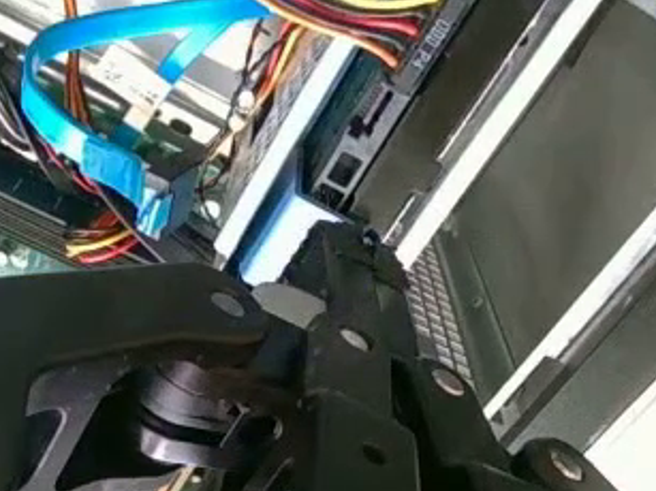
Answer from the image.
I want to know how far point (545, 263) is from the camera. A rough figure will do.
28 cm
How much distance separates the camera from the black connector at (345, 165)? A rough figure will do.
20 cm
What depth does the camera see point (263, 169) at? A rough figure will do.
21 cm
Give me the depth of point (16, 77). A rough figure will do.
27 cm
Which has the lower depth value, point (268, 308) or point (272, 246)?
point (268, 308)
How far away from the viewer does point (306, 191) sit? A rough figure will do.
20 cm
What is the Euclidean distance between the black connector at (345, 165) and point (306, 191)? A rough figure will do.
1 cm
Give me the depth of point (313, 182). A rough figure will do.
20 cm
